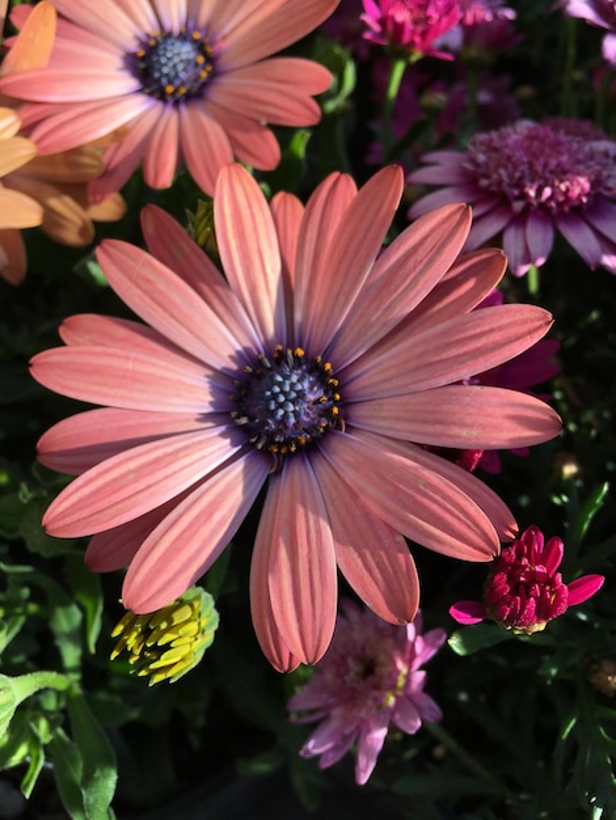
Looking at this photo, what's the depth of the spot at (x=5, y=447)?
0.234 m.
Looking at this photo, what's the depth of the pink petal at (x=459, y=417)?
0.162 m.
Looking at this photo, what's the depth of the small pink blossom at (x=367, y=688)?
0.193 m.
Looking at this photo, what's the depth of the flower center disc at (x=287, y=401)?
0.186 m.
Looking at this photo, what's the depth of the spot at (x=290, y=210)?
0.180 m.
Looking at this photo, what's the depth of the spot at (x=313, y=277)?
0.178 m.
